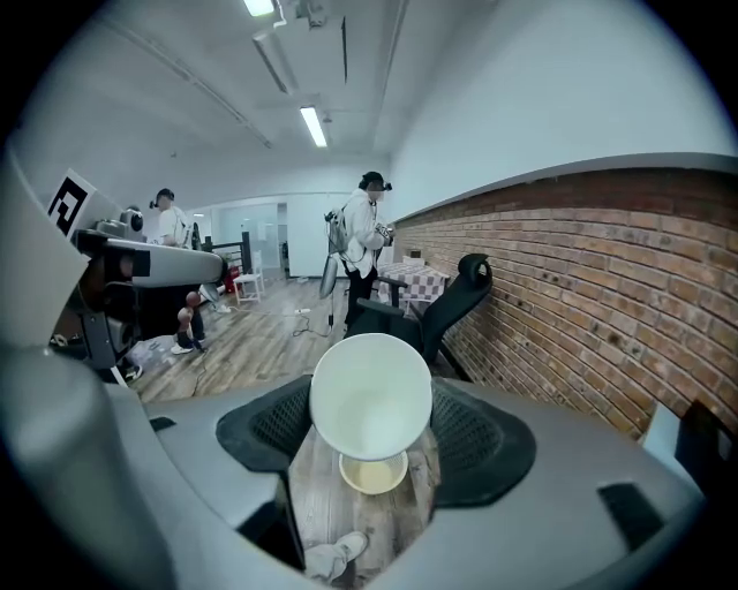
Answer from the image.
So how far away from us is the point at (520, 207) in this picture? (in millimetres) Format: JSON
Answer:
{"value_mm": 710}
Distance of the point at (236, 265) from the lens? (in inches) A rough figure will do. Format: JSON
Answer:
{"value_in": 134}
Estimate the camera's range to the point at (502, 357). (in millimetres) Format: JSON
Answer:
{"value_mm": 858}
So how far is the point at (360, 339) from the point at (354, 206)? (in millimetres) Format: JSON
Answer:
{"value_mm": 1398}
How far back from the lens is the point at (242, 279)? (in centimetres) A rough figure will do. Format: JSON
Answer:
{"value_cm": 251}
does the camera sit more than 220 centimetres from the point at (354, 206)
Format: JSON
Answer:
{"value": false}
